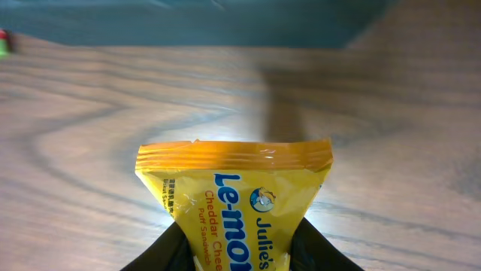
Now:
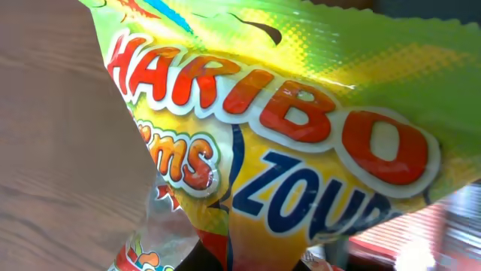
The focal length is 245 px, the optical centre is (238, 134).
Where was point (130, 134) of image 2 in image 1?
out of view
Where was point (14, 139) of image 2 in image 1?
out of view
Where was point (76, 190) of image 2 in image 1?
out of view
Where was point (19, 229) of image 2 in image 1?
out of view
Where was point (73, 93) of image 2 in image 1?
out of view
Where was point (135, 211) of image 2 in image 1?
out of view
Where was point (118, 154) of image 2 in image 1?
out of view
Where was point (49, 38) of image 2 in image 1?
out of view
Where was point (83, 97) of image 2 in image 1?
out of view
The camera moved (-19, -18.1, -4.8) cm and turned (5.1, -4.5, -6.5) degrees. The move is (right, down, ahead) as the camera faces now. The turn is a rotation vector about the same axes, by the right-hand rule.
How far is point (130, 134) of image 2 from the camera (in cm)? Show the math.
Match in image 1: out of view, so can't triangulate
Estimated depth: about 31.9 cm
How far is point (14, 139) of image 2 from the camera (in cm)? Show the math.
Match in image 1: out of view, so can't triangulate
Estimated depth: about 37.8 cm
